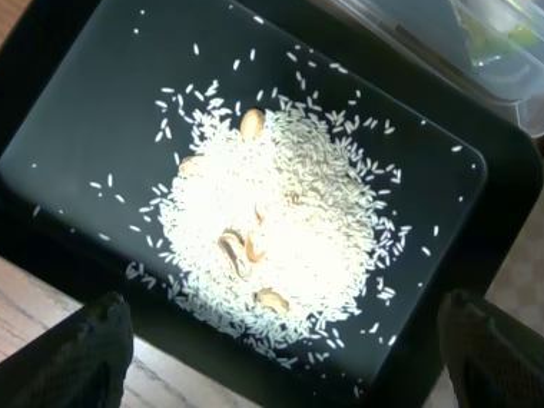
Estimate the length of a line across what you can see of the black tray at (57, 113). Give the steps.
Actual size: about 19.3 cm
Edge pixels: (141, 336), (333, 19)
Apparent size = sqrt((333 - 141)^2 + (336 - 19)^2) = 371 px
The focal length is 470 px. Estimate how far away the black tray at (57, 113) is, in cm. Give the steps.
Depth = focal length * actual size / apparent size = 470 * 19.3 / 371 = 24.5 cm
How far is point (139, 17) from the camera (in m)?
0.27
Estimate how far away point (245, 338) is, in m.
0.26
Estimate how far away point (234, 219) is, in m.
0.26
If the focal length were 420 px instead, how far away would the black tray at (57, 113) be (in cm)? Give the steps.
Depth = focal length * actual size / apparent size = 420 * 19.3 / 371 = 21.8 cm
